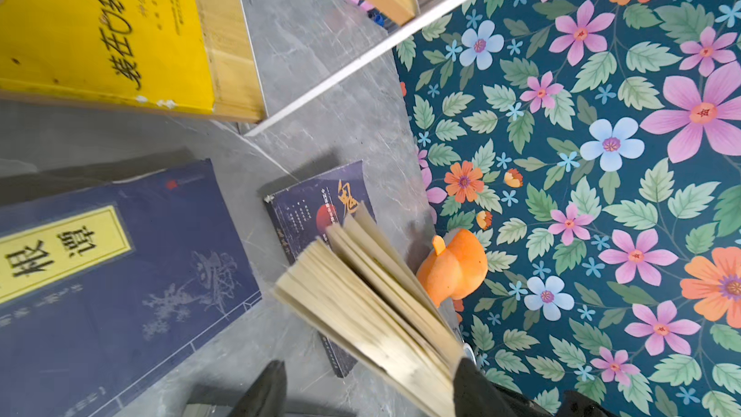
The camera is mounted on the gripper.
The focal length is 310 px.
Turn the image a quarter turn counterclockwise. Which of the dark book at [315, 203] or the navy book at [99, 279] would then be further right?
A. the dark book
B. the navy book
Answer: B.
A tray lid slides in from the camera's right side. Which is hidden last: the dark book at [315, 203] or the navy book at [99, 279]?
A. the dark book
B. the navy book
Answer: B.
True or false: from the camera, it is false that the navy book at [99, 279] is left of the dark book at [315, 203]?
A. false
B. true
Answer: A.
If a flash went off at the camera, which object would its light reach first, the navy book at [99, 279] or the dark book at [315, 203]?
A. the dark book
B. the navy book
Answer: B.
Pulled directly away from the camera, would the navy book at [99, 279] lead the way ahead of the dark book at [315, 203]?
A. yes
B. no
Answer: B.
